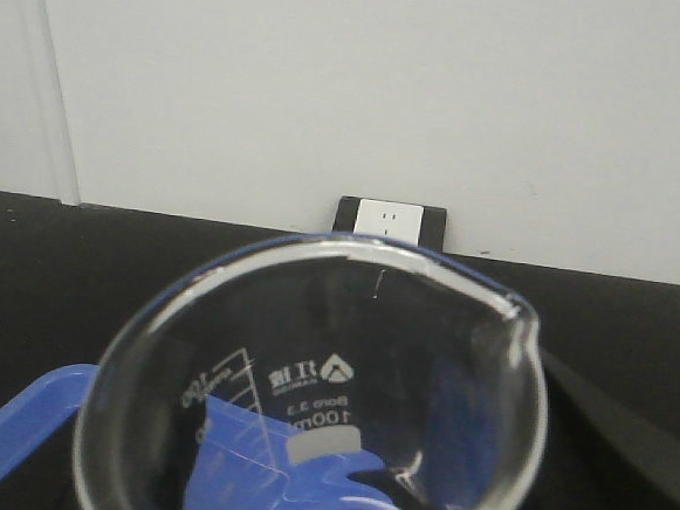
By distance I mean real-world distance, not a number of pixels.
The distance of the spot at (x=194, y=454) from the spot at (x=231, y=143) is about 76.3 cm.
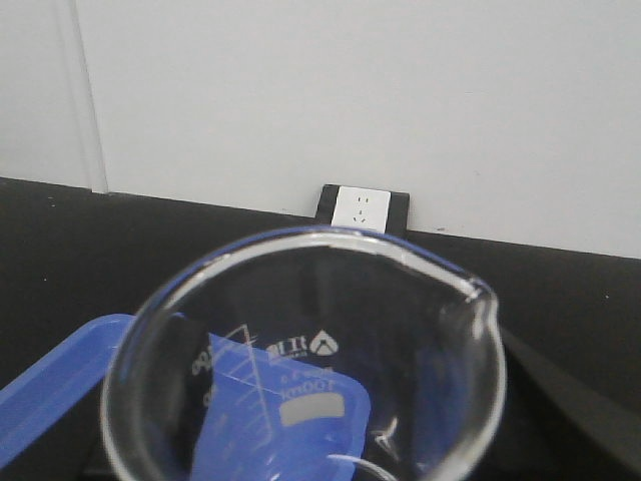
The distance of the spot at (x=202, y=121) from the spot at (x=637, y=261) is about 75.5 cm.
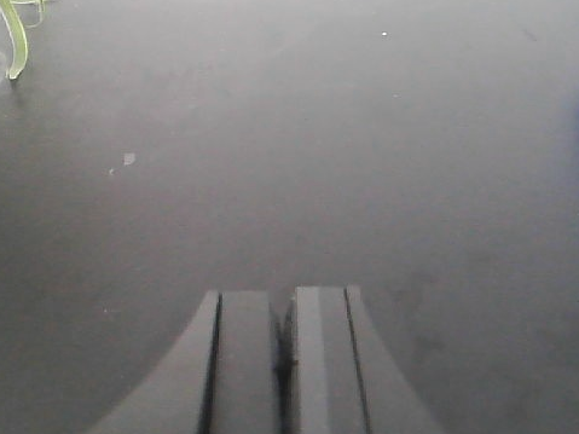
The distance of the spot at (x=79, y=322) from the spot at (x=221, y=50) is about 30.6 cm.
